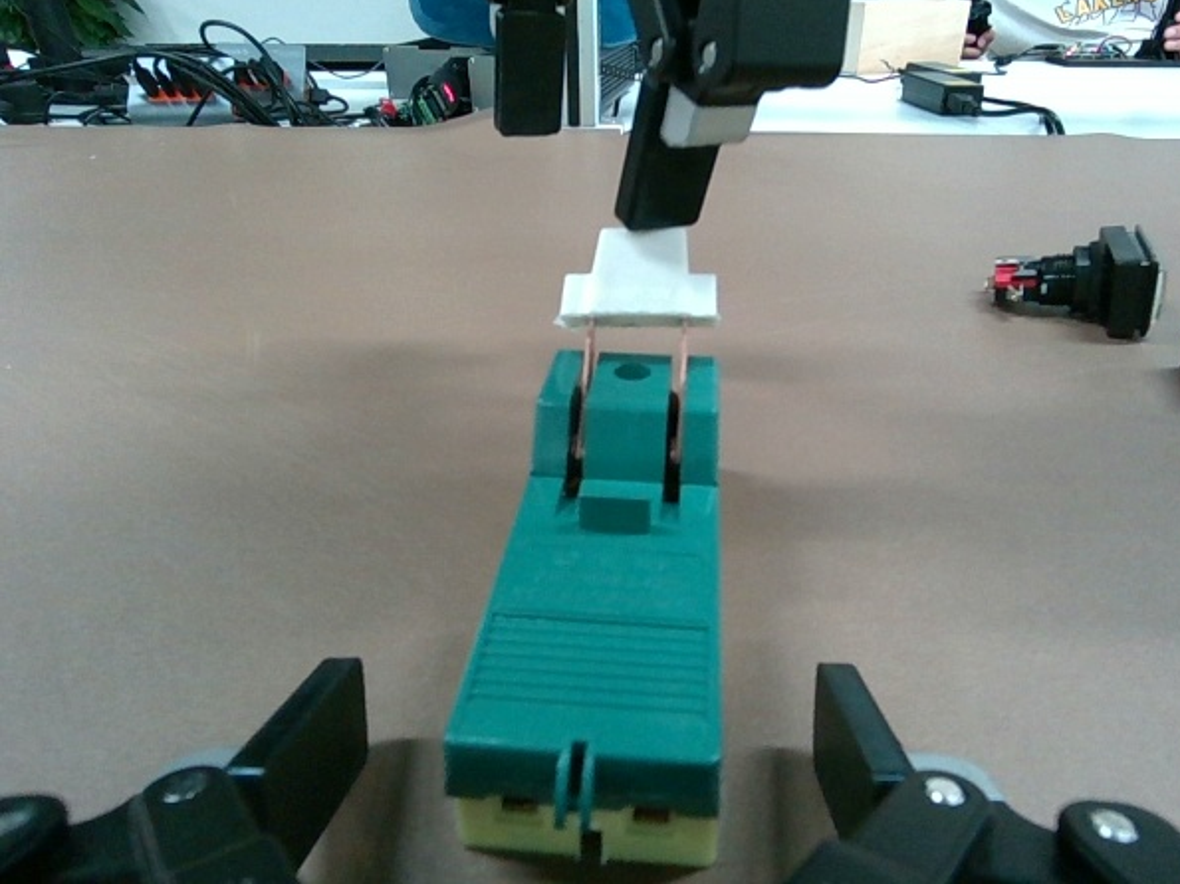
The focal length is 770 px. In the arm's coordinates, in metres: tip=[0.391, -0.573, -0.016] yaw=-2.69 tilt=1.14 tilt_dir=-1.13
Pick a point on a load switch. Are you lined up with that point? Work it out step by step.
Load switch: at (597, 605)
Going straight down, the gripper lands at: (592, 707)
Gap right in the picture ≈ 0.002 m
Gap up in the picture ≈ -0.007 m (as if seen from straight overhead; perspective puts the point's pixel above the landing spot)
Picture right, in the arm's axes = (cos(yaw), sin(yaw)) = (cos(-2.69), sin(-2.69)) = (-0.900, -0.436)
Picture up, in the arm's axes = (-sin(yaw), cos(yaw)) = (0.436, -0.900)
Move = gap right · picture right + gap up · picture up = 0.002 · (-0.900, -0.436) + (-0.007) · (0.436, -0.900) = (-0.005, 0.005) m
Target = tip + move = (0.391, -0.573) + (-0.005, 0.005) = (0.386, -0.568) m
Length of the move = √((-0.005)² + 0.005²) = 0.007 m
Lined up (within 0.02 m)? 0.007 < 0.02, so yes
